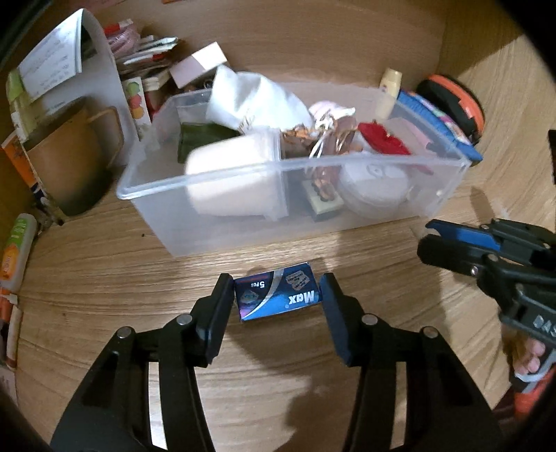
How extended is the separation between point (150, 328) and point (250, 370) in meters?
0.071

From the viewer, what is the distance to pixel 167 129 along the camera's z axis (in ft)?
0.528

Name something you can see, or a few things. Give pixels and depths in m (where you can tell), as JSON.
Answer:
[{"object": "clear plastic bin", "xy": [348, 167]}, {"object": "small blue box", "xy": [278, 296], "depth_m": 0.116}]

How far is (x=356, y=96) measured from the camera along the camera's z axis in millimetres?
221

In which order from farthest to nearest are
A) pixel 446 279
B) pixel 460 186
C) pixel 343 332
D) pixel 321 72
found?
1. pixel 321 72
2. pixel 460 186
3. pixel 446 279
4. pixel 343 332

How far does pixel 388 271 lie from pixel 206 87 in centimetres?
28.0

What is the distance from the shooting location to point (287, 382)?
100 mm

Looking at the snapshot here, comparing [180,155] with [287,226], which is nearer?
[287,226]

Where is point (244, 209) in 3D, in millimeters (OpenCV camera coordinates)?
(-19, -9, 122)

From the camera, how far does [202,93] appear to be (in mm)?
184

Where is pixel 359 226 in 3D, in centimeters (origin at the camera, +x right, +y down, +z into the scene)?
(6.9, 0.1, 17.3)

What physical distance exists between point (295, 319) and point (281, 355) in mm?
25

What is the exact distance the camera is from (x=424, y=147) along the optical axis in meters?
0.171

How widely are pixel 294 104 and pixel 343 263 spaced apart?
0.129m

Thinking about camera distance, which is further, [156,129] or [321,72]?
[321,72]

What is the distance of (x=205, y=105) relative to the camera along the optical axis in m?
0.198

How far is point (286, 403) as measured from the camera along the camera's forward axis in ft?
0.300

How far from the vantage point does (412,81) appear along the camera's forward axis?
0.996 feet
